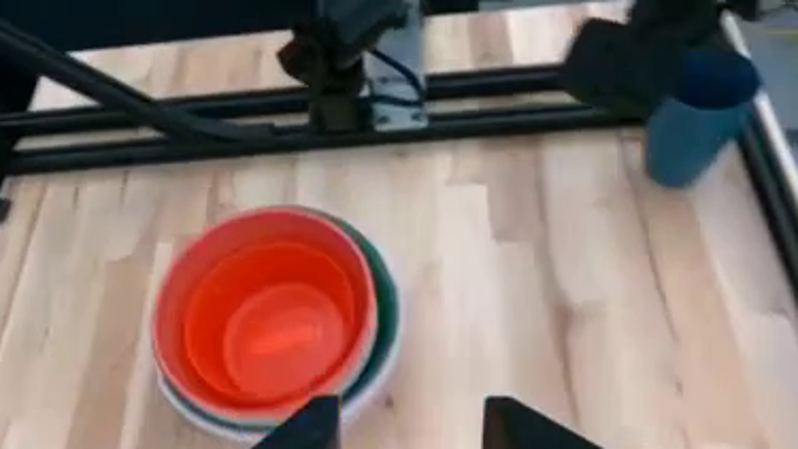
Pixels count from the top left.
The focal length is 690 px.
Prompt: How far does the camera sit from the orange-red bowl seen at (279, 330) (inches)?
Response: 20.3 inches.

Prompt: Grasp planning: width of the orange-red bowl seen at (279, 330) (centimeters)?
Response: 15.1 centimeters.

